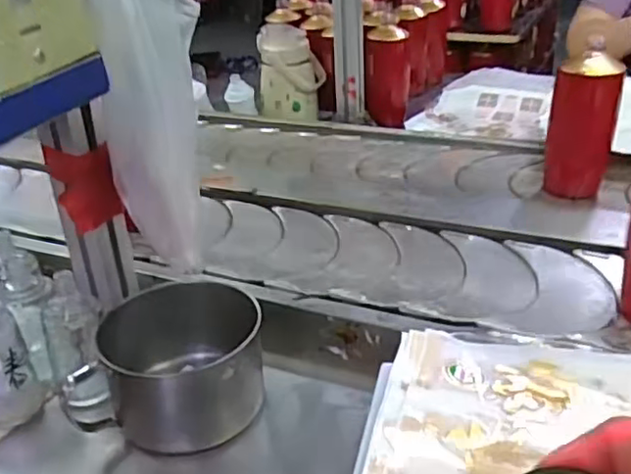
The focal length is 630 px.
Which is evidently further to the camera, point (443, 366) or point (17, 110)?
point (443, 366)

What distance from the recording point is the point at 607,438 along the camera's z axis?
211 mm

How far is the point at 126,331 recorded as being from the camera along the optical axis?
1.865 feet

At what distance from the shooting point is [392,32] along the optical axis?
3.852 ft

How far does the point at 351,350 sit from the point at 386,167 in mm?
401

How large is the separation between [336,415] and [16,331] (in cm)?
29.0

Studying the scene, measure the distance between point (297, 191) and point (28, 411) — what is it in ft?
1.502

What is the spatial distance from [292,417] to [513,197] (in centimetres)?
45.6

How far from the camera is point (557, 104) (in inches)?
32.62

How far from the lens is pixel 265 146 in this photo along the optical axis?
106.0 centimetres

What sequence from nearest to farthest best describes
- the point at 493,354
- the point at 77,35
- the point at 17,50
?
the point at 17,50 → the point at 77,35 → the point at 493,354

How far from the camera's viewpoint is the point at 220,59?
1644 millimetres

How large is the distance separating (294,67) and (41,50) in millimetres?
766

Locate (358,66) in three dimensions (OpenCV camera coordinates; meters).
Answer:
(0.076, -0.305, 1.132)

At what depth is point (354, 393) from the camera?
0.584 m

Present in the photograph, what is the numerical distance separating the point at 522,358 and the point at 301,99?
77.3 centimetres

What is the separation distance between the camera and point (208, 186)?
2.953 ft

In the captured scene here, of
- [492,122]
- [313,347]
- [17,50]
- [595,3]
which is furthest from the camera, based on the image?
[595,3]

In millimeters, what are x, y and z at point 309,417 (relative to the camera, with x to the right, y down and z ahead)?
(-6, 162, 570)

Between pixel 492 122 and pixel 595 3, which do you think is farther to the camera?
pixel 595 3

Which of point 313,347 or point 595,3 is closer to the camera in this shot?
point 313,347

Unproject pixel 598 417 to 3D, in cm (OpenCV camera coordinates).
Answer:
(20.6, 13.2, 46.1)

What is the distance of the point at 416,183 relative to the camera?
3.006 ft
